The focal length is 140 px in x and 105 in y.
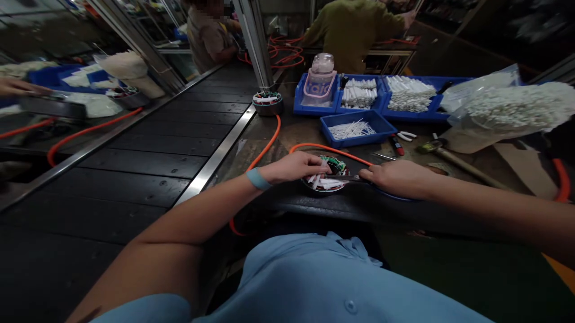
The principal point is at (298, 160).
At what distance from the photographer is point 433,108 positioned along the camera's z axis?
18.49 inches

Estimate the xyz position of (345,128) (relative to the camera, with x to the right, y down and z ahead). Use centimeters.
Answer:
(16.4, -14.6, 49.1)

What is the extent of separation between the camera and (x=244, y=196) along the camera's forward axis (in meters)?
0.224

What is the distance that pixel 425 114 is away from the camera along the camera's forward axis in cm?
48.5

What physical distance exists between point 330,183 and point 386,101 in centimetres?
44.5

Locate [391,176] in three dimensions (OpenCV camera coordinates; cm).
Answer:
(14.9, 3.4, 22.5)

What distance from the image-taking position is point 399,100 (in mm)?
463

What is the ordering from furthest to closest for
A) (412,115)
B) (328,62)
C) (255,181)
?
(412,115) → (328,62) → (255,181)

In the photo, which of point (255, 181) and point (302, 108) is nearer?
point (255, 181)

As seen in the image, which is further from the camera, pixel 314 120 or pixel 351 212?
pixel 314 120

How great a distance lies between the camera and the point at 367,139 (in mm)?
423

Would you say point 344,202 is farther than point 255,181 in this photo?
Yes

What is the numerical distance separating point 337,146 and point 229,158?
343mm

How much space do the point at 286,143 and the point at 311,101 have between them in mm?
280

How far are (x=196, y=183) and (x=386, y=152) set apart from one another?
58.0 centimetres

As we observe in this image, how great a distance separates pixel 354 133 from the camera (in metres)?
0.479

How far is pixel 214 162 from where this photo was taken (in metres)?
0.444

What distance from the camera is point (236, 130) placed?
20.97 inches

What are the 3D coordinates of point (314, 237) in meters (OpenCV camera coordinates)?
(0.044, 0.276, 0.377)

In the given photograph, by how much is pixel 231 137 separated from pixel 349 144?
41.0 centimetres

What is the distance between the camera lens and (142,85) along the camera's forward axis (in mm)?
647

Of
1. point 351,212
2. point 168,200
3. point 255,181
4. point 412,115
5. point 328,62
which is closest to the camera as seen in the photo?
point 255,181

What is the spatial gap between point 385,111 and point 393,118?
64 millimetres
